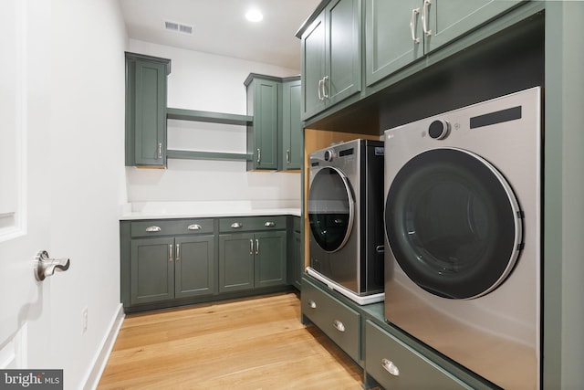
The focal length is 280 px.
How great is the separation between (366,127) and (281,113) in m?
1.36

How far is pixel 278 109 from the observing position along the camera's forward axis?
327cm

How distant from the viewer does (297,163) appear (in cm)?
332

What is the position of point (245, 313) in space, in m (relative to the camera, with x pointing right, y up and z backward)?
(-0.42, -1.07, -2.57)

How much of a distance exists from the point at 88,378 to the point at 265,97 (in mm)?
2818

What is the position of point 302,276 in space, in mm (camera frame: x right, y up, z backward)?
(83, -642, -2238)

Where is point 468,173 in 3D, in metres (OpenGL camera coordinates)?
(0.61, 0.08, -0.98)

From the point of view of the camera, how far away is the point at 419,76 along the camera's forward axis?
1262 mm

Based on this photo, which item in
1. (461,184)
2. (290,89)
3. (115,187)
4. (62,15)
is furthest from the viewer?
(290,89)

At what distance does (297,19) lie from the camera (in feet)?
8.98

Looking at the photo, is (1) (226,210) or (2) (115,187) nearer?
(2) (115,187)

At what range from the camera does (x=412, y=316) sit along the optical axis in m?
1.25

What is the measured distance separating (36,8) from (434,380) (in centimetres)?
168

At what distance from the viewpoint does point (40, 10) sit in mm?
650

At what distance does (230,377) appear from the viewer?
5.47 feet

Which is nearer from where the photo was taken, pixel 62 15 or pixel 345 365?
pixel 62 15

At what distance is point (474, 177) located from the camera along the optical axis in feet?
3.17

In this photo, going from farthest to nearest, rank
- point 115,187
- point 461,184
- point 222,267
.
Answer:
point 222,267, point 115,187, point 461,184

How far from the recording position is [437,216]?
1.13 metres

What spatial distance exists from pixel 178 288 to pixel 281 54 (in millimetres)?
2841

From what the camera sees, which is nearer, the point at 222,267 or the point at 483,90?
the point at 483,90

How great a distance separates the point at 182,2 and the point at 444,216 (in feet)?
8.90

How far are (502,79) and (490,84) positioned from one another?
5 cm
